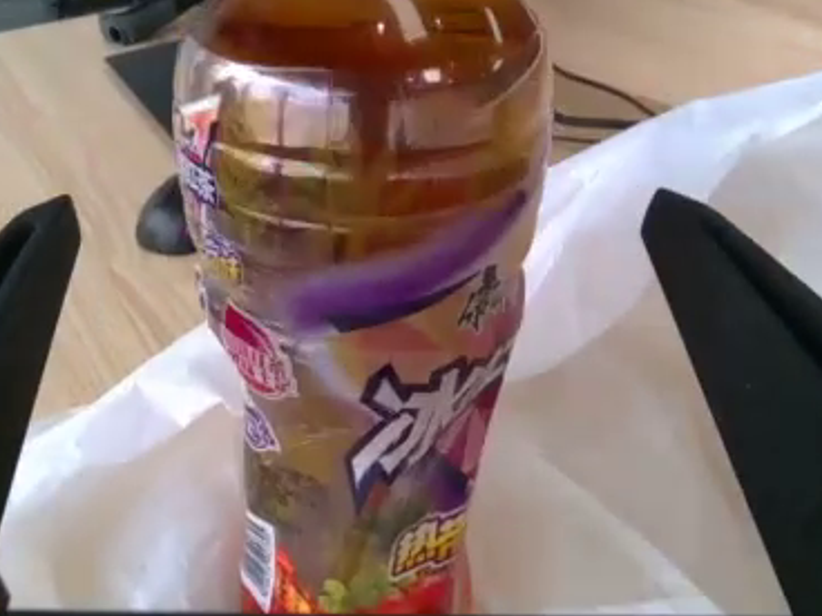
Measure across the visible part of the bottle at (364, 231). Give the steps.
Real size: about 5.2 cm
Edges: (193, 231), (534, 231)
Size in the image = 534 - 193 = 341 px
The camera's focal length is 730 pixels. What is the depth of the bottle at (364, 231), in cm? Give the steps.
Depth = focal length * real size / size in the image = 730 * 5.2 / 341 = 11.1 cm
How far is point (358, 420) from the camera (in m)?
0.12
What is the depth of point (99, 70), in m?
0.60
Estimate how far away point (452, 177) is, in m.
0.10
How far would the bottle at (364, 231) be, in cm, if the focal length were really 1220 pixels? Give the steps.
Depth = focal length * real size / size in the image = 1220 * 5.2 / 341 = 18.6 cm
